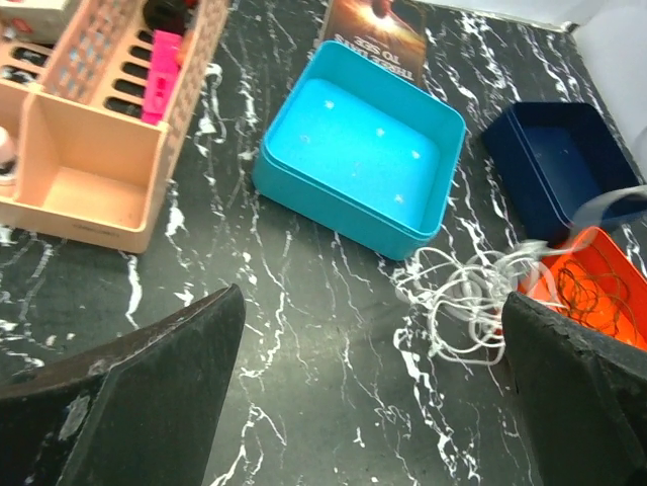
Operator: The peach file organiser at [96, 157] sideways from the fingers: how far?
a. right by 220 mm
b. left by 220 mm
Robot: b. left by 220 mm
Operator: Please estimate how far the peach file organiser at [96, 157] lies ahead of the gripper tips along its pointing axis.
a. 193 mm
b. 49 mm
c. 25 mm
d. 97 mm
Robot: a. 193 mm
